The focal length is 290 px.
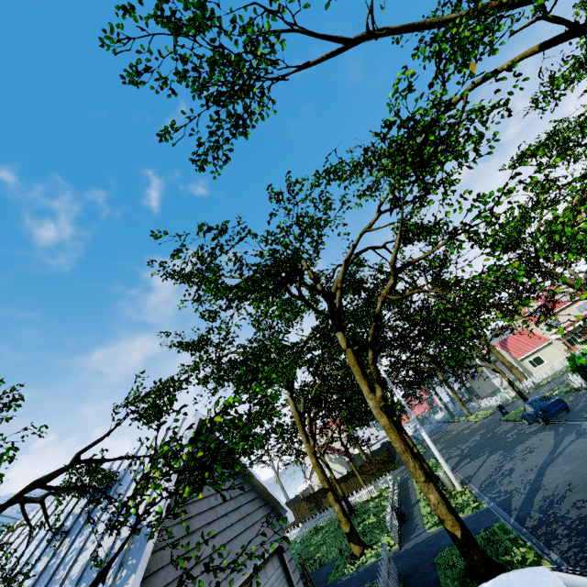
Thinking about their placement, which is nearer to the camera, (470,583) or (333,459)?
(470,583)

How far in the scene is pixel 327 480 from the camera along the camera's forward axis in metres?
15.6

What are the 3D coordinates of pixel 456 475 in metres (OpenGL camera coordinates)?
(10.53, -11.78, -18.98)

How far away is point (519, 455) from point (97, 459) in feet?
66.2

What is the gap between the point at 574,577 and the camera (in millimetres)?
4898

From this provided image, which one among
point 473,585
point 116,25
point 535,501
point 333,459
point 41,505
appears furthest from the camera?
point 333,459

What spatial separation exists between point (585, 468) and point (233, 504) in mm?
12670

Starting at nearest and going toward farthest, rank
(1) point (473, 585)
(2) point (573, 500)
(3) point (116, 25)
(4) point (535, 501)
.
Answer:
(3) point (116, 25)
(1) point (473, 585)
(2) point (573, 500)
(4) point (535, 501)

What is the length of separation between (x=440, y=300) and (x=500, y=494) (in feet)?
30.9

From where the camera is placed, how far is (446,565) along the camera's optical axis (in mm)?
9188

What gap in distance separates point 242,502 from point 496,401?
44.4m

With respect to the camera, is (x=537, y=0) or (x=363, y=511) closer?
(x=537, y=0)

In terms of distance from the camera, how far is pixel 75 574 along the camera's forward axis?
16.3 ft

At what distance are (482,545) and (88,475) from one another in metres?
11.6

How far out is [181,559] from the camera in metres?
2.48

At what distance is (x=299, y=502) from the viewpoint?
38.6 m

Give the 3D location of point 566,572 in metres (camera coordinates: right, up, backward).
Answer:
(4.59, -4.69, -4.93)

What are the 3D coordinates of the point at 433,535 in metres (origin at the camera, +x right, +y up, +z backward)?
(5.80, -10.02, -12.17)

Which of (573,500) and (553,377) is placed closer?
(573,500)

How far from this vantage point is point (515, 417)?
25562 mm

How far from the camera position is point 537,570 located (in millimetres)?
4898

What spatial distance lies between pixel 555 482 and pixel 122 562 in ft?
46.9

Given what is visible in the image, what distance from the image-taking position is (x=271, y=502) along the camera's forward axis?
895cm
